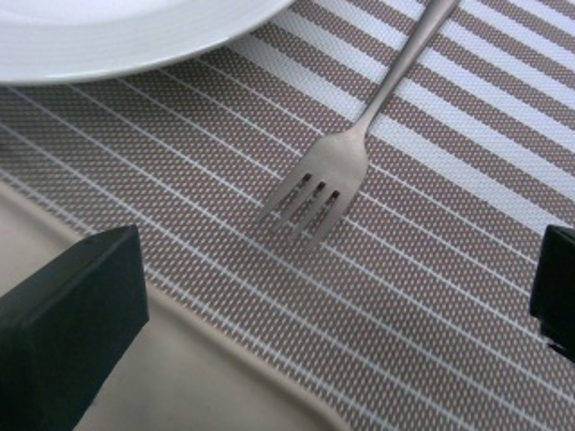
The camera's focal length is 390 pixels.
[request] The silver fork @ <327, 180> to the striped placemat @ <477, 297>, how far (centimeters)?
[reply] Around 6.6 cm
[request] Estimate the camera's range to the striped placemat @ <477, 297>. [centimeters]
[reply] Around 13.3 cm
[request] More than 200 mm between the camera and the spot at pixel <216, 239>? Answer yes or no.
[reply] No
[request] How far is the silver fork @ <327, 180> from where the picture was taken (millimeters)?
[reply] Around 141 mm
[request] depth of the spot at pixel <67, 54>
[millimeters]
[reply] Around 112 mm
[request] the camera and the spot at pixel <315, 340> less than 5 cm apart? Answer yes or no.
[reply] No
